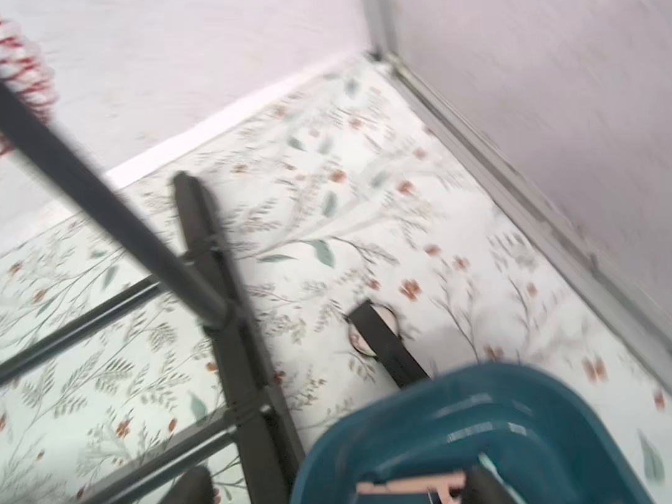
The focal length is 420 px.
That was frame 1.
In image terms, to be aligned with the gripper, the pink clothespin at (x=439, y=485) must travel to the left.
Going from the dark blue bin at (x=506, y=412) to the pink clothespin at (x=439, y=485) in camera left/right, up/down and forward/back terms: 4.5 cm left, 3.7 cm down and 1.2 cm back.
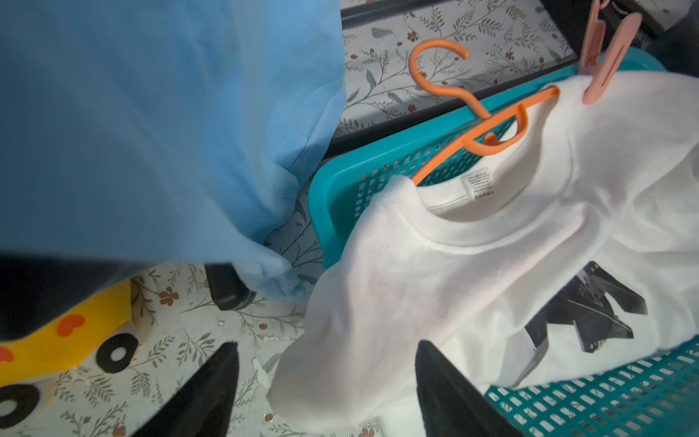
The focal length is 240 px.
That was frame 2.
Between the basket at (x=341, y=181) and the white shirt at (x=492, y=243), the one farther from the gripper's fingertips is the white shirt.
